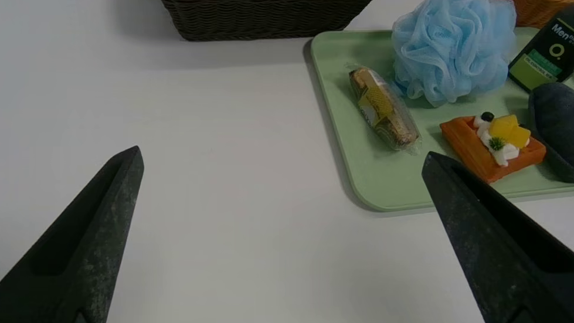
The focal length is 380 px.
**Question:** Which is farther from the spot the photo was taken from, the white counter near column 254, row 275 or the green tray near column 395, row 196?
**Answer:** The green tray.

**Question:** How far is the dark brown wicker basket near column 260, row 12 from me, looking through this camera? Roughly is fine. Don't use digits.
**Answer:** Four hundred sixty millimetres.

**Question:** Find the depth of the wrapped bar near column 384, row 108. Roughly is fine. Don't use digits.
**Answer:** Four hundred forty-one millimetres.

**Question:** Tell me how far into the scene the spot at pixel column 4, row 7 sits, measured from the camera. Roughly is fine. Don't use digits.
**Answer:** Four hundred eighty millimetres.

**Question:** How far away from the viewer does the spot at pixel column 347, row 87 sit? Roughly is fine. Don't use digits.
**Answer:** Four hundred ninety-four millimetres.

